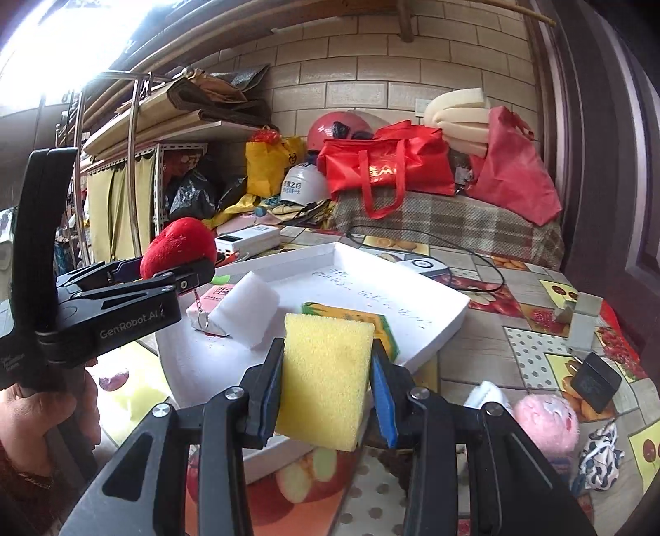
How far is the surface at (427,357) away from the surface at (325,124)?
Approximately 827mm
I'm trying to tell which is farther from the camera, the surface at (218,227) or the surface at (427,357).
The surface at (218,227)
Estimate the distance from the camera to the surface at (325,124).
Approximately 767mm
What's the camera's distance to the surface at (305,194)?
Approximately 845mm
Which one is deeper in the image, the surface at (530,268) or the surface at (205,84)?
The surface at (205,84)
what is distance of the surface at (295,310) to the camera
Approximately 301mm
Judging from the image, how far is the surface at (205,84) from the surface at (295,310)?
Approximately 900mm
